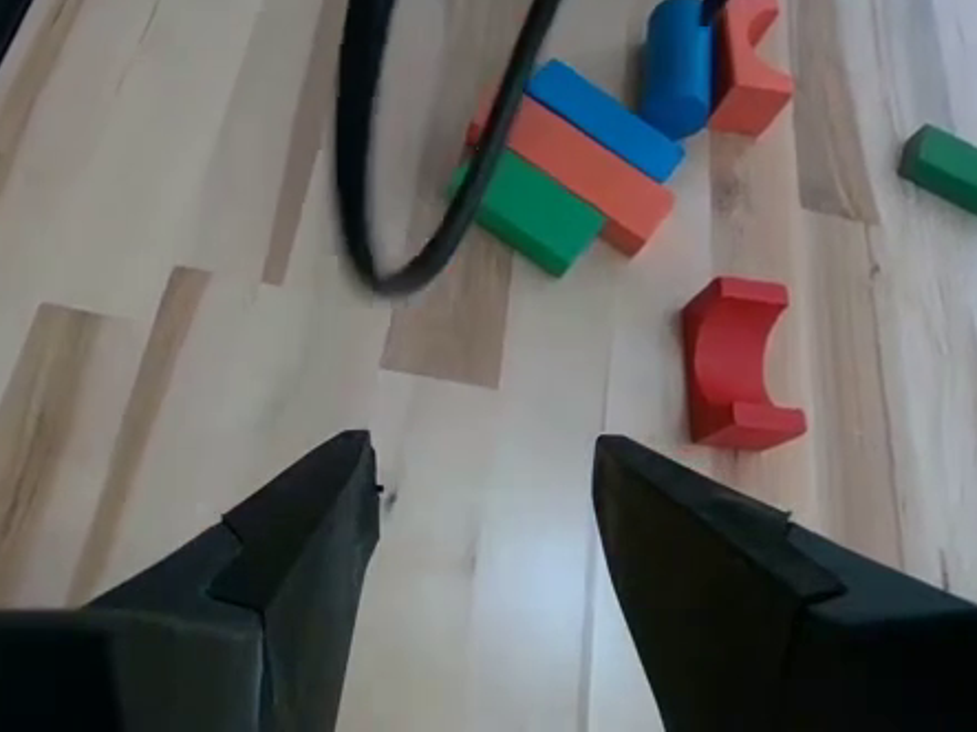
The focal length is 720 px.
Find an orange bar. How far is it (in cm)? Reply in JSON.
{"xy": [548, 140], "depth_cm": 30.7}
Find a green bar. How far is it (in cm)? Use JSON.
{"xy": [973, 179], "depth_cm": 32.9}
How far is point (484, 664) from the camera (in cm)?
23.9
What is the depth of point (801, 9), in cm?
37.9
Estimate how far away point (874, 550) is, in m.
0.271
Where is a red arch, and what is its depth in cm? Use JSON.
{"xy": [739, 305], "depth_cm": 27.4}
